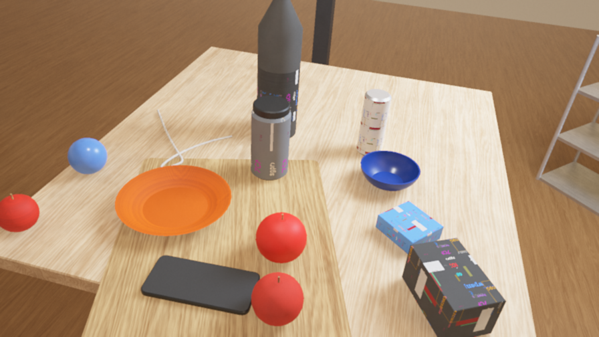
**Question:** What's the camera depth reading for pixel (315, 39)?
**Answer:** approx. 2596mm

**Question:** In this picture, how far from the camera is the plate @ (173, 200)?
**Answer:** approx. 827mm

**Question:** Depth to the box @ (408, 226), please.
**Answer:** approx. 776mm

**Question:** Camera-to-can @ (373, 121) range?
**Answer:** approx. 942mm

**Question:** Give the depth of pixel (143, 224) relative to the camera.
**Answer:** approx. 764mm

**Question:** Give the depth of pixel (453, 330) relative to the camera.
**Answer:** approx. 616mm

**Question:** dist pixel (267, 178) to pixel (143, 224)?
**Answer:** approx. 239mm

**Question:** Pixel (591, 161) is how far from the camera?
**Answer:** approx. 2536mm

